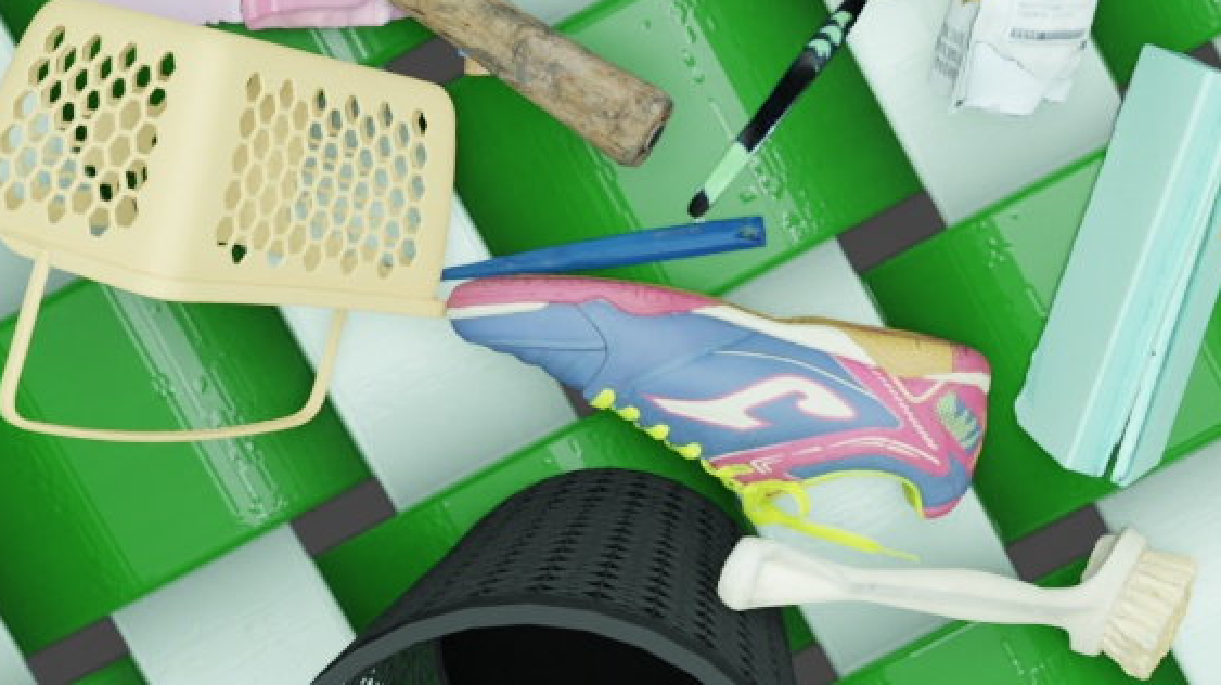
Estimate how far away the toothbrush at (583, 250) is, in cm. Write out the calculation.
Opposite edges: (440, 277), (765, 229)
True span parallel to the image plane ~ 15.0 cm
Span in the image = sqrt((765 - 440)**2 + (277 - 229)**2) = 329 px
Focal length ~ 1990 px
Depth = focal length * true span / span in the image = 1990 * 15.0 / 329 = 90.7 cm
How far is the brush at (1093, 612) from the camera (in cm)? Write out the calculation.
Opposite edges: (738, 540), (1184, 615)
True span parallel to the image plane ~ 18.7 cm
Span in the image = sqrt((1184 - 738)**2 + (615 - 540)**2) = 452 px
Depth = focal length * true span / span in the image = 1990 * 18.7 / 452 = 82.3 cm
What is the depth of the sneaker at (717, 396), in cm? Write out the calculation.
Opposite edges: (447, 318), (984, 427)
True span parallel to the image plane ~ 23.8 cm
Span in the image = sqrt((984 - 447)**2 + (427 - 318)**2) = 548 px
Depth = focal length * true span / span in the image = 1990 * 23.8 / 548 = 86.4 cm
